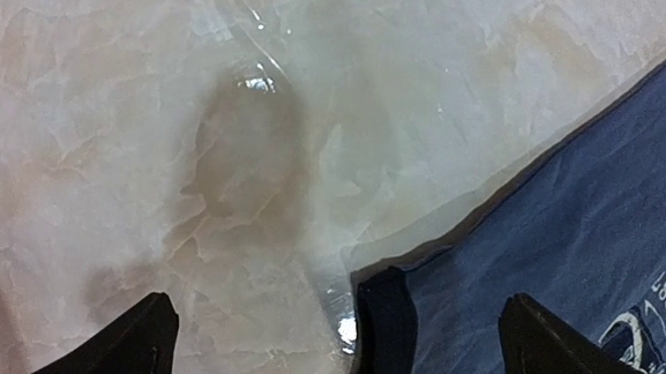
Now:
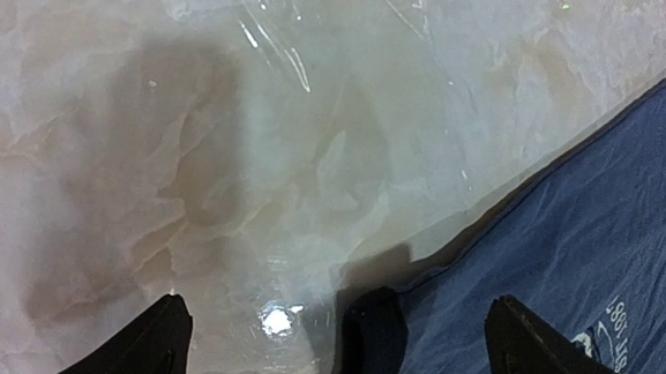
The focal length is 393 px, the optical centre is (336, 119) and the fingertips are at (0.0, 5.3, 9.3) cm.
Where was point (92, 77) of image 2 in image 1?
[120, 100]
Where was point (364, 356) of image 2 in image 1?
[376, 332]
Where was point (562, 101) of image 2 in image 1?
[569, 74]
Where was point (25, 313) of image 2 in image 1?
[78, 301]
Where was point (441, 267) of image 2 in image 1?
[447, 245]
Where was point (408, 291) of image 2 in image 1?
[413, 269]
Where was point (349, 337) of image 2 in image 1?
[362, 315]
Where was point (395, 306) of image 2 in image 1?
[401, 284]
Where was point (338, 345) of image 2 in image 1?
[358, 324]
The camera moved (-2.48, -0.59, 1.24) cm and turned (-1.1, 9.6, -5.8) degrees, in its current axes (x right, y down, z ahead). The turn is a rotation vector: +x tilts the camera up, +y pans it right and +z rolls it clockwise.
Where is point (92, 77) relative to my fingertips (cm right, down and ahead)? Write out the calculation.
Same point in image 1: (120, 100)
Lens distortion: large, but it mostly cancels out here
Corrected for the turn = (120, 100) rotated by (1.1, -9.6, 5.8) degrees = (28, 62)
Disparity in x = 28 - 92 = -64 px
Pixels from centre = 28 - 336 = -308 px
Depth = (focal length · move right - pixels from centre · move ahead) / disparity = (393 · (-2.48) - (-308) · 1.24) / (-64) = (-974.64 - (-381.92)) / (-64) = -592.72 / (-64) = 9.3 cm
Right of the camera ≈ -6.6 cm
Down from the camera ≈ -1.1 cm
Offset = (right, down, depth) - fingertips = (-6.6, -1.1, 9.3) - (0.0, 5.3, 9.3) = (-6.6, -6.4, 0.0) cm
Would the fingertips close on that exact spot? no
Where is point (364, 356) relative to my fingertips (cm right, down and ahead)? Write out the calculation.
Same point in image 1: (376, 332)
Lens distortion: large, but it mostly cancels out here
Corrected for the turn = (376, 332) rotated by (1.1, -9.6, 5.8) degrees = (289, 322)
Disparity in x = 289 - 364 = -75 px
Pixels from centre = 289 - 336 = -47 px
Depth = (focal length · move right - pixels from centre · move ahead) / disparity = (393 · (-2.48) - (-47) · 1.24) / (-75) = (-974.64 - (-58.28)) / (-75) = -916.36 / (-75) = 12.2 cm
Right of the camera ≈ 1.0 cm
Down from the camera ≈ 8.4 cm
Offset = (right, down, depth) - fingertips = (1.0, 8.4, 12.2) - (0.0, 5.3, 9.3) = (1.0, 3.1, 2.9) cm
Would the fingertips close on that exact spot? no
